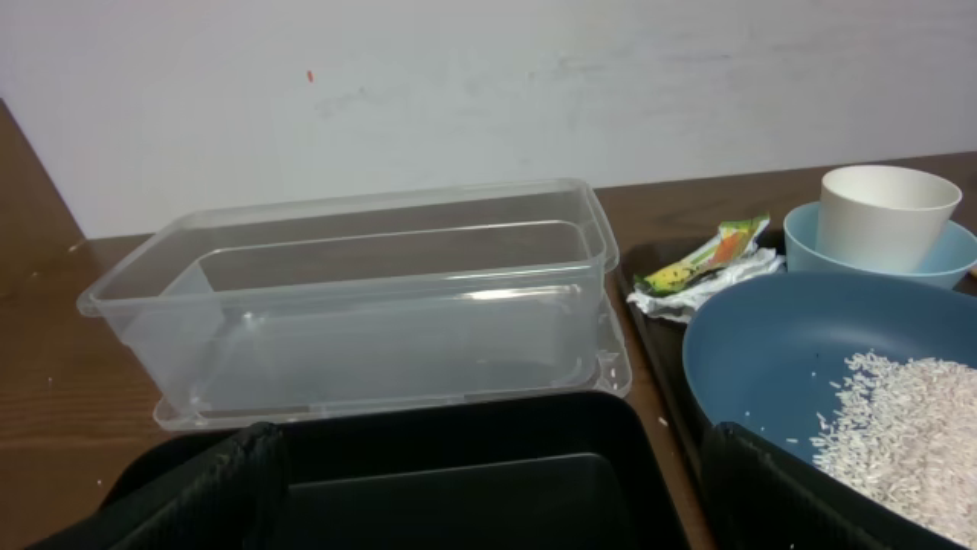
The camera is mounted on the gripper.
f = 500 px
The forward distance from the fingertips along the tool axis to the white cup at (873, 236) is 232 mm.
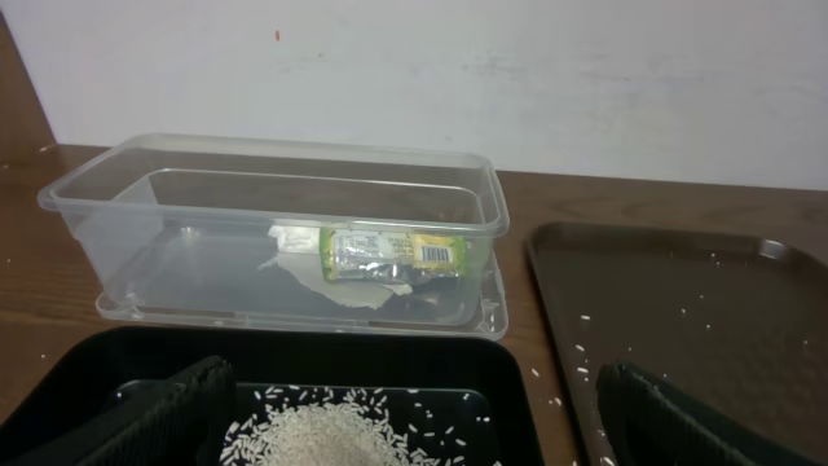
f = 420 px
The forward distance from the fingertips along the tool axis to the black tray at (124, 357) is 131 mm.
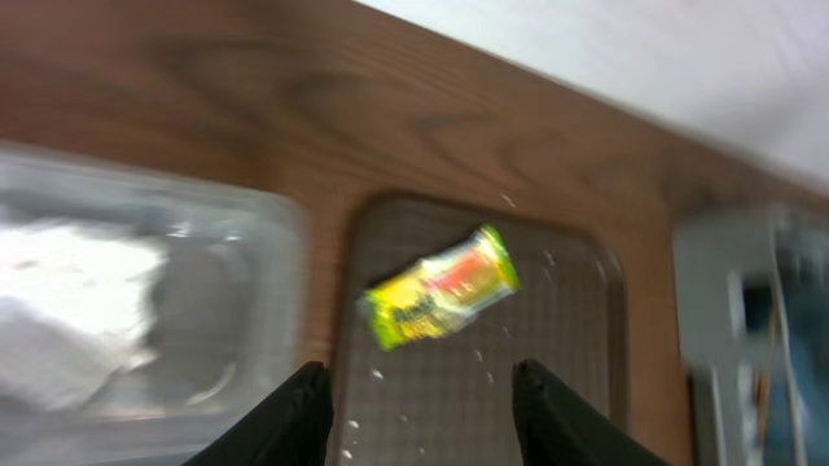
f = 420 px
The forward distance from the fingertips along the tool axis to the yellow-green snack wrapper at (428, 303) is 210 mm.
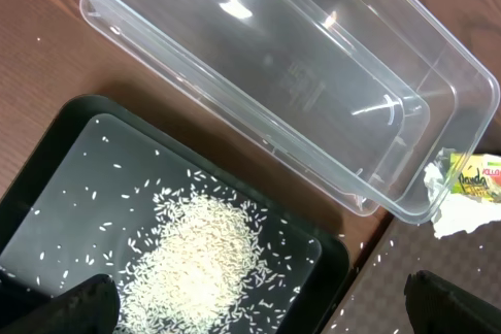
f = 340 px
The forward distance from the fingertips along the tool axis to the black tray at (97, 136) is 191 mm.
